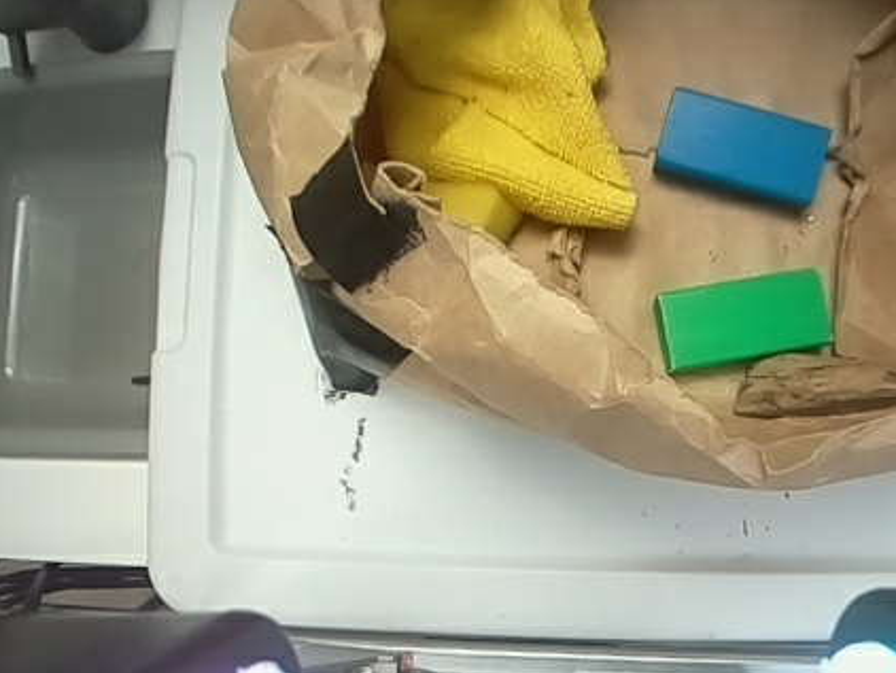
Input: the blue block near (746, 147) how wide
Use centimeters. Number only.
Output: 3.2
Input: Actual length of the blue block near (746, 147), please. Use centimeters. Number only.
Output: 6.0
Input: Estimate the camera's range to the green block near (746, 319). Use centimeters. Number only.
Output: 25.4
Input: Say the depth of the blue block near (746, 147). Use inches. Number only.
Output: 10.0
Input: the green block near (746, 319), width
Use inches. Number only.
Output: 1.2
